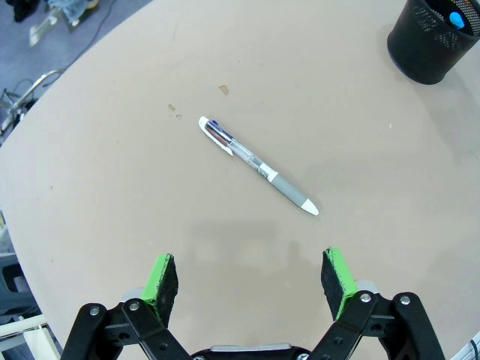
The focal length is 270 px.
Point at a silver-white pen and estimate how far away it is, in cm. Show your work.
Location: (256, 164)
Edges: (200, 119), (315, 215)
Apparent size = √((315 - 200)² + (215 - 119)²) = 150 px
Physical size ≈ 14.1 cm
Distance = focal length × physical size / apparent size = 270 × 14.1 / 150 = 25.4 cm
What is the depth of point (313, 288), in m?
0.231
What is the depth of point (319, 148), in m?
0.244
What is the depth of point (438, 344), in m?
0.060
